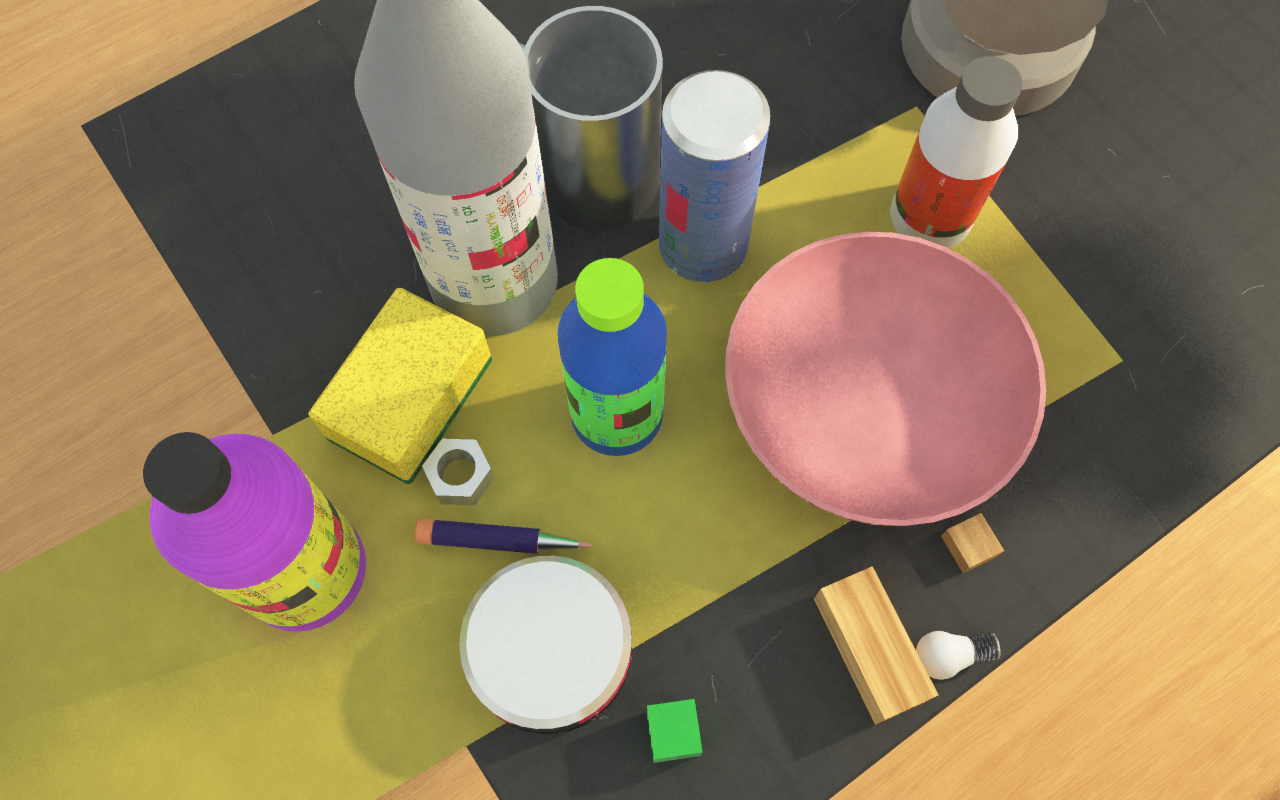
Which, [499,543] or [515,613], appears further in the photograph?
[499,543]

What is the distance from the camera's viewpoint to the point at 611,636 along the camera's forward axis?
0.549m

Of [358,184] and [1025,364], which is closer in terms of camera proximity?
[1025,364]

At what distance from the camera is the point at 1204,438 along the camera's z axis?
0.625 meters

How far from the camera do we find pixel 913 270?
25.01 inches

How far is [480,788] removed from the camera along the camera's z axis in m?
1.209

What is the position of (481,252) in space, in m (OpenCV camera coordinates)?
(-0.079, -0.074, 0.560)

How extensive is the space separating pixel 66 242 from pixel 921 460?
1262 mm

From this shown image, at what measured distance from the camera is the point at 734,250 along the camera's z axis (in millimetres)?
632

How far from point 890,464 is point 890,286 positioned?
0.104 m

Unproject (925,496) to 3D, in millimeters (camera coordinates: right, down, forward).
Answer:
(152, 51, 595)

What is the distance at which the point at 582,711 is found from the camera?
537 mm

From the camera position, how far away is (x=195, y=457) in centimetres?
44.1

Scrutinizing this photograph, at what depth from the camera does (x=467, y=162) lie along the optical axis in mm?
488

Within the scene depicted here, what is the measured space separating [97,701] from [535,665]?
230 millimetres

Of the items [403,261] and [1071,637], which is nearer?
[403,261]

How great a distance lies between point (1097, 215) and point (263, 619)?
1.738 ft
